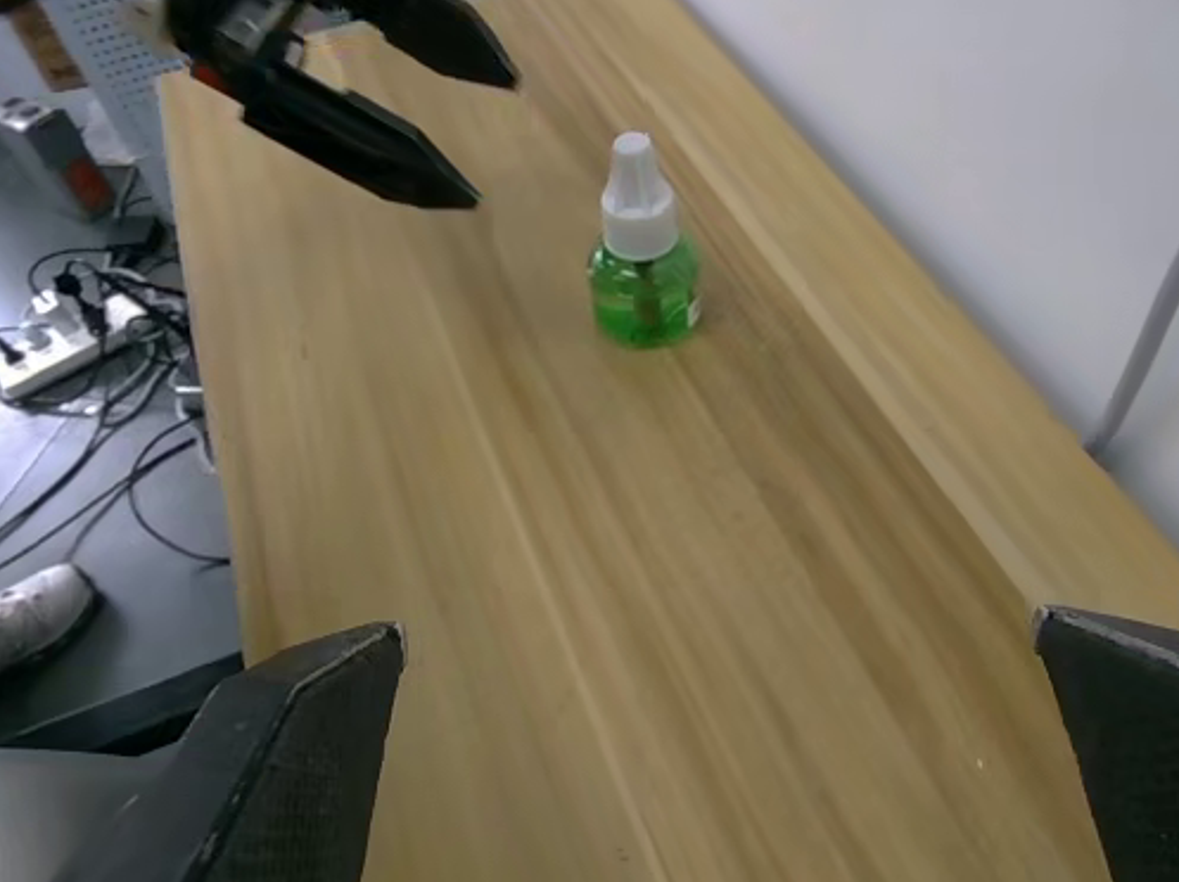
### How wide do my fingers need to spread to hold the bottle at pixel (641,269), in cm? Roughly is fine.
about 3 cm

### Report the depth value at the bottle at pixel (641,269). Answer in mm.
about 347 mm

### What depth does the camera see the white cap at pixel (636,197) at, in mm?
about 334 mm

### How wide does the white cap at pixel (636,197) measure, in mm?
about 26 mm

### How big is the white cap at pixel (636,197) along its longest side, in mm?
about 44 mm

